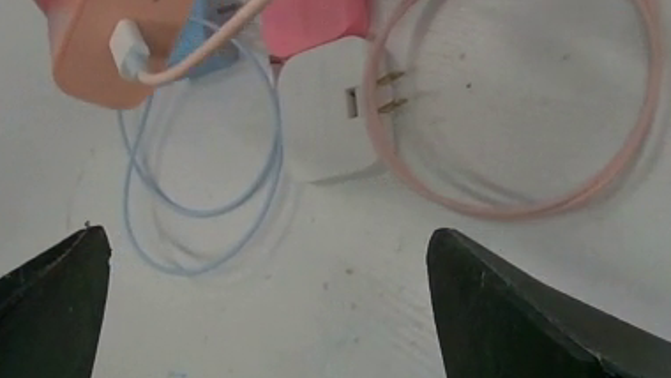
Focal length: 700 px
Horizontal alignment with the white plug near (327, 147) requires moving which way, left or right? right
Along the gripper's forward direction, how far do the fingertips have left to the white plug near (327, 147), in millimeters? 132 millimeters
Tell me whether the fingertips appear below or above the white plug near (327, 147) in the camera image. below
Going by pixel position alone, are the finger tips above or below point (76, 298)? above
